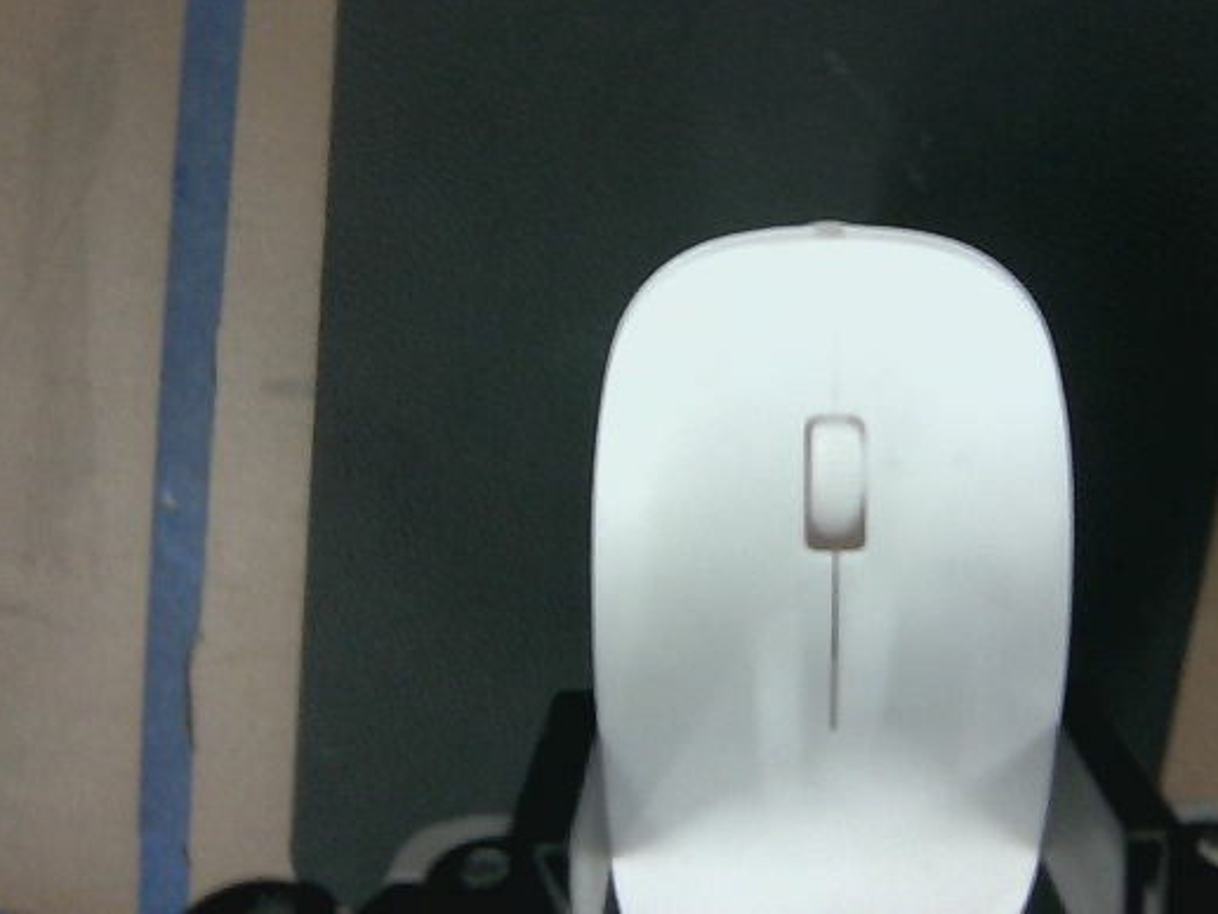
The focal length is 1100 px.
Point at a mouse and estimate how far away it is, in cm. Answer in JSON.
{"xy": [835, 472], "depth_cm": 13.2}
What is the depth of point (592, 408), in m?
0.20
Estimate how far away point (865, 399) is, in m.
0.13
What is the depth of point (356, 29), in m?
0.19
